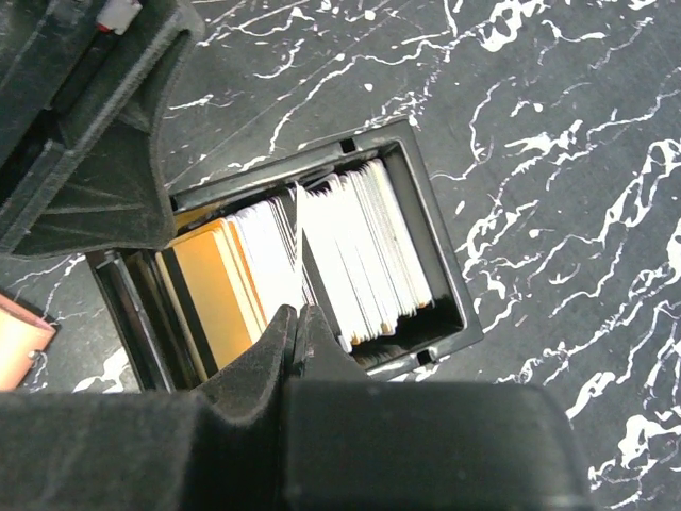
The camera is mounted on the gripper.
front-most of the spot at x=359, y=47, the spot at x=29, y=175: the spot at x=29, y=175
lens-to-spot at x=309, y=326 distance: 118 mm
3D dist the spot at x=592, y=165 to the spot at x=309, y=326: 310 mm
3D dist the spot at x=29, y=175 to the spot at x=161, y=377: 140 mm
front-most of the spot at x=161, y=377, the spot at x=592, y=165: the spot at x=161, y=377
